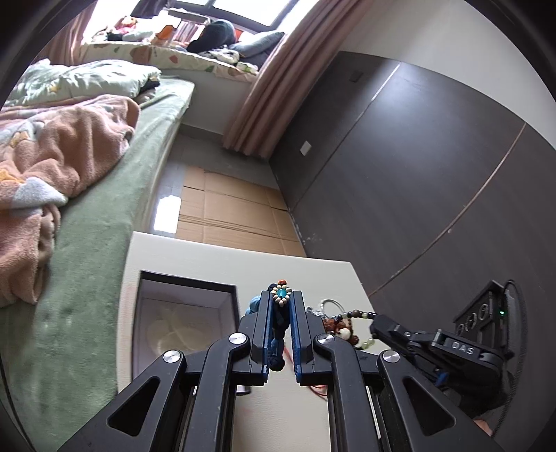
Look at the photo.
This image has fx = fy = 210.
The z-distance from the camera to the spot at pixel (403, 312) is 0.64 m.
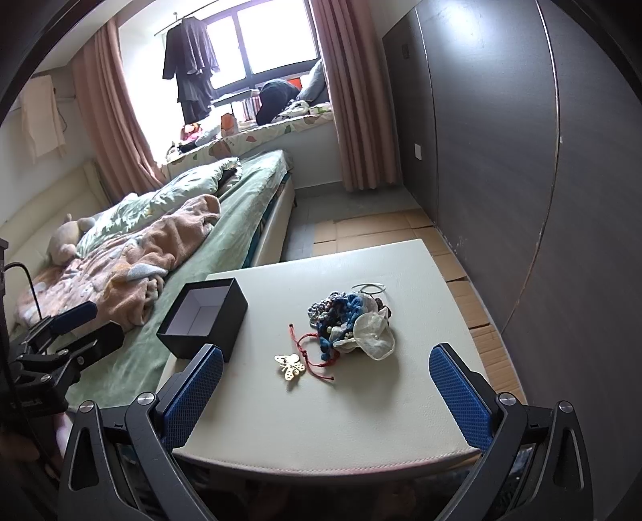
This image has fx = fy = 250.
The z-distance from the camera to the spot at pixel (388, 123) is 1.39 m.
